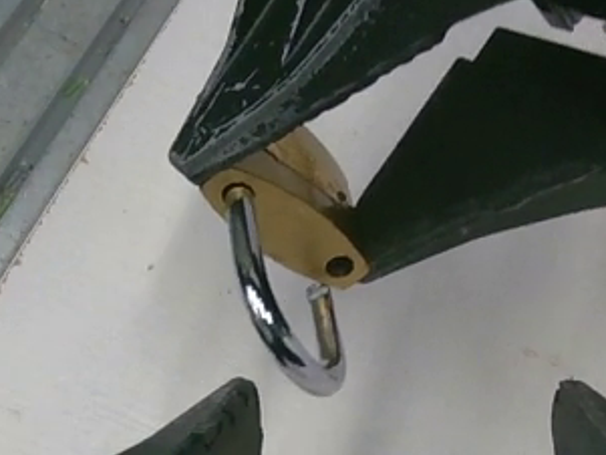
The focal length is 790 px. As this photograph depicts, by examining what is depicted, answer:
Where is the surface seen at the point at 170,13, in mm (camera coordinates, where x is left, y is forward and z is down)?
(52, 339, -86)

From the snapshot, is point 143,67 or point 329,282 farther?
point 143,67

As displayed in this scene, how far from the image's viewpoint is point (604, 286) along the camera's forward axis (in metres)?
0.331

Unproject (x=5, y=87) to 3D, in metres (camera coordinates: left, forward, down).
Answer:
(0.108, 0.312, -0.050)

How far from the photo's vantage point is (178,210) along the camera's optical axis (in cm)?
30.4

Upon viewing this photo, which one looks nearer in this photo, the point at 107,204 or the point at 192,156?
the point at 192,156

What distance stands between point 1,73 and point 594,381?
261 mm

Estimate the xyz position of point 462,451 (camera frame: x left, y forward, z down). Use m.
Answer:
(-0.061, 0.289, 0.086)

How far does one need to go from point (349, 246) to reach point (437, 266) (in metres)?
0.136

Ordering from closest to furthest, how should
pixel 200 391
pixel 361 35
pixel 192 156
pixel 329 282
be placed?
pixel 361 35, pixel 192 156, pixel 329 282, pixel 200 391

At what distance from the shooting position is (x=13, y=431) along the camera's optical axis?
0.263 metres

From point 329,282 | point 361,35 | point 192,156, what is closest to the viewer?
point 361,35

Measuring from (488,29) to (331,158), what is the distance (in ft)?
0.667

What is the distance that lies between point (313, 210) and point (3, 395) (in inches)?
5.65

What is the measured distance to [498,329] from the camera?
31.2cm

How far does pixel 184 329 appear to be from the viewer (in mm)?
287

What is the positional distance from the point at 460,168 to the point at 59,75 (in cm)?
19.0

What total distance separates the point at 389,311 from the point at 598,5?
0.552 feet

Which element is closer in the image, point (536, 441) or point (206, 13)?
point (536, 441)

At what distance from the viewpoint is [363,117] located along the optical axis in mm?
337

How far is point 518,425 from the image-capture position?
0.976 feet

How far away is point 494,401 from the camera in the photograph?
0.299 meters

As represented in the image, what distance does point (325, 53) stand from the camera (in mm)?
146
